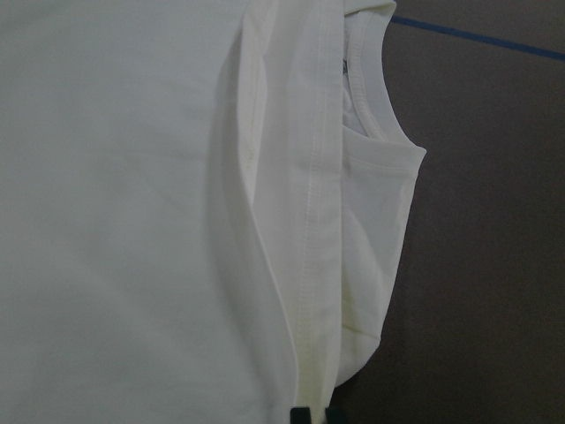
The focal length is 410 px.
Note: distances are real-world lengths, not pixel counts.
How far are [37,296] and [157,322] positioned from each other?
0.058m

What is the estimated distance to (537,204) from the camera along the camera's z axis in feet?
0.869

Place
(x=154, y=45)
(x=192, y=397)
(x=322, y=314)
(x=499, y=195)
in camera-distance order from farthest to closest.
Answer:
(x=154, y=45) > (x=499, y=195) > (x=322, y=314) > (x=192, y=397)

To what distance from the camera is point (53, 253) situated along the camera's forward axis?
204 millimetres

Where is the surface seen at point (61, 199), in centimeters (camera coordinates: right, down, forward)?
(-12.1, -0.6, 22.2)

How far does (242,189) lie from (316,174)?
47mm

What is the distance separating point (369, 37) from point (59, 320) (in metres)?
0.300

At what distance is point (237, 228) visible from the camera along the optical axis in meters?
0.225

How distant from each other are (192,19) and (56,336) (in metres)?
0.248

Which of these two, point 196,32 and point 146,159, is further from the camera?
point 196,32

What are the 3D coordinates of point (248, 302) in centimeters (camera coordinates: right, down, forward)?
(-1.7, 4.6, 20.3)

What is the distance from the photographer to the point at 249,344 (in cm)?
19.3

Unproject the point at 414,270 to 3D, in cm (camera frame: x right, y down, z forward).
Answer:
(7.3, 3.3, 22.7)

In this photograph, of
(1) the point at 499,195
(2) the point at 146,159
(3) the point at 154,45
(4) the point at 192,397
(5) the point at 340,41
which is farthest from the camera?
(5) the point at 340,41

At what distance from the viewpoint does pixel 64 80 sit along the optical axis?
0.268m

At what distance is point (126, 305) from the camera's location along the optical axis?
195 millimetres

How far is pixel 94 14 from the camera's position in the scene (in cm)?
30.7

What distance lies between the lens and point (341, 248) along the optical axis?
22.3 centimetres

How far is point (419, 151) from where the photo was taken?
0.890 feet

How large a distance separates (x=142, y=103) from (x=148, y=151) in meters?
0.041

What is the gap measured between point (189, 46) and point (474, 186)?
0.735 feet

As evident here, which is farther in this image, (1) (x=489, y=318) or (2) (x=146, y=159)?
(2) (x=146, y=159)

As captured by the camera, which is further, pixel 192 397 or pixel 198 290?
pixel 198 290
